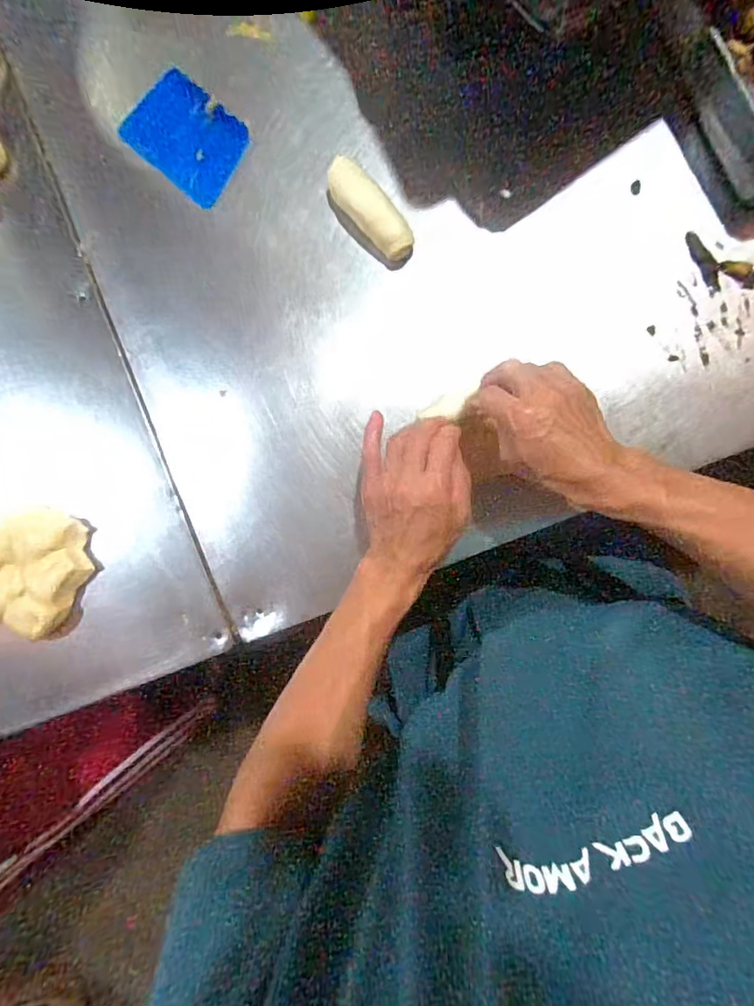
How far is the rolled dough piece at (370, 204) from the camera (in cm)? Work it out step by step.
Edges: (330, 166), (410, 257)
True size ≈ 11.7 cm
Size in the image = √((410 − 330)² + (257 − 166)²) = 121 px
Focal length ≈ 500 px
Distance = focal length × true size / size in the image = 500 × 11.7 / 121 = 48.3 cm
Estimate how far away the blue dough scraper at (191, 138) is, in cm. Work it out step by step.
Edges: (142, 98), (233, 175)
True size ≈ 12.0 cm
Size in the image = √((233 − 142)² + (175 − 98)²) = 119 px
Distance = focal length × true size / size in the image = 500 × 12.0 / 119 = 50.4 cm
